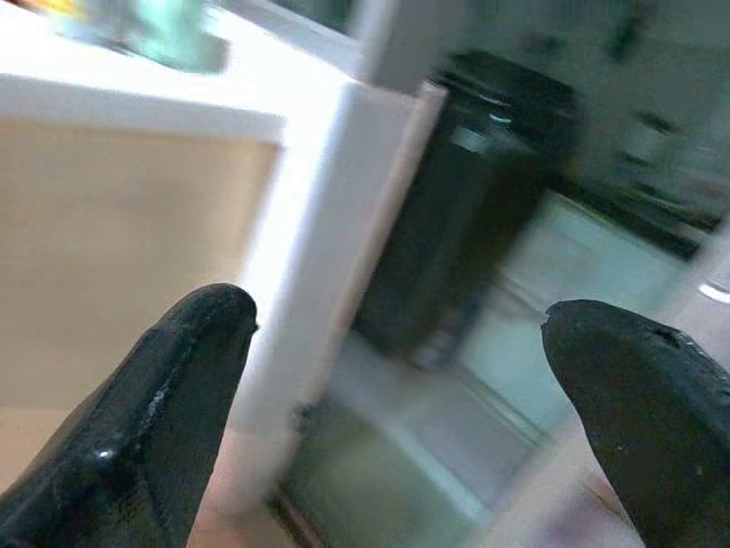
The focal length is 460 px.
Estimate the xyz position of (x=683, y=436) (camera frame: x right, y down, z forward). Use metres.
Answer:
(0.045, 0.024, 0.066)

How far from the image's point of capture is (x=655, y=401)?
0.071 m

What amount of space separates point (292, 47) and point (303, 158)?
0.367 feet

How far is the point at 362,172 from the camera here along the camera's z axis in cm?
56.1

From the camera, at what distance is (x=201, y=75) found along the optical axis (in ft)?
1.489

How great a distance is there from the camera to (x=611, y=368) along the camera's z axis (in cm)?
8.0

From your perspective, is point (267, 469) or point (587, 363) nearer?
point (587, 363)

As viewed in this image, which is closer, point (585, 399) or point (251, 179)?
point (585, 399)

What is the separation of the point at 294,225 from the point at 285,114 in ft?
0.408

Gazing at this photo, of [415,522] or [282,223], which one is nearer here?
[282,223]

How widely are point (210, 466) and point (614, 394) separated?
0.241ft

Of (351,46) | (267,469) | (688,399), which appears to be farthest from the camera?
(267,469)

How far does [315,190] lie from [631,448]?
1.563 ft

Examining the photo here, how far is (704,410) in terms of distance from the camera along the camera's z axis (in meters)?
0.063

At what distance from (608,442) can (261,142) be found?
0.478 meters

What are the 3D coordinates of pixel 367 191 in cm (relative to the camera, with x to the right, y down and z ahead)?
(0.3, -9.8, 58.4)

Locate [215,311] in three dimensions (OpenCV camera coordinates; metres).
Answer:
(-0.026, 0.007, 0.080)

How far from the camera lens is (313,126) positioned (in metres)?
0.485

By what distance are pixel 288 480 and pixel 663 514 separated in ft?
3.356

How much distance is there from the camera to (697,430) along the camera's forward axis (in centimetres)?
6.4

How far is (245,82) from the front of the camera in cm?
48.8

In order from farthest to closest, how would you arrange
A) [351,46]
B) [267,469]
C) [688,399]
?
1. [267,469]
2. [351,46]
3. [688,399]

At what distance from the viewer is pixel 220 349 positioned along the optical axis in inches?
3.16
